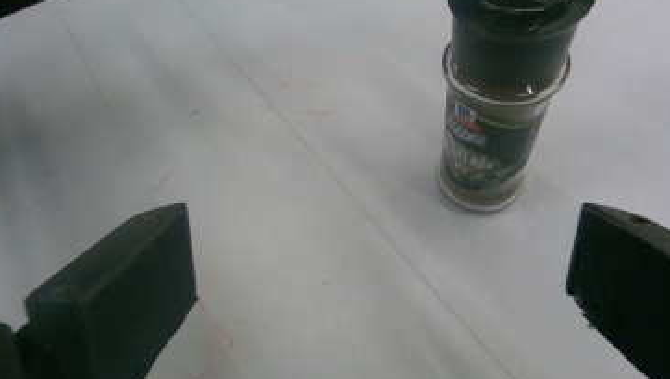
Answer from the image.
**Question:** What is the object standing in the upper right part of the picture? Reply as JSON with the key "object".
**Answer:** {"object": "spice jar"}

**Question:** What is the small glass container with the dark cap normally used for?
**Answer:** Holding and dispensing seasoning

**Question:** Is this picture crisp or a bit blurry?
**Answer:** A bit blurry

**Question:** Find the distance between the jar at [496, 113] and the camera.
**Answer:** Around 13.7 centimeters.

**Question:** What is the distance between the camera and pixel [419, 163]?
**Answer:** Around 21.5 centimeters.

